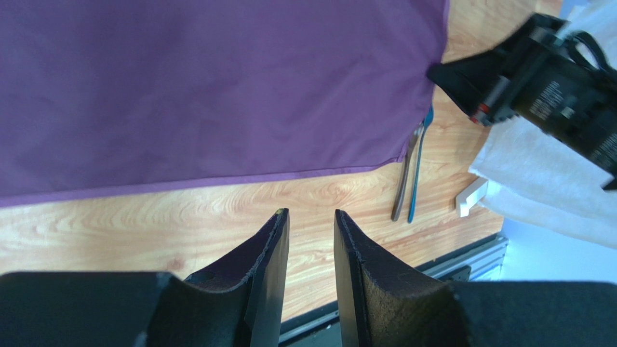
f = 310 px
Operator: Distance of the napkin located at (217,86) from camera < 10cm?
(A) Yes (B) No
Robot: B
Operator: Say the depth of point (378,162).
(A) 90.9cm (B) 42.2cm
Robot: B
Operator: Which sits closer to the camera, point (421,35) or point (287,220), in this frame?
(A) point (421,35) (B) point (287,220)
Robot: B
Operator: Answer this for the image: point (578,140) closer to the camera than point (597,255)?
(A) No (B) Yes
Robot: B
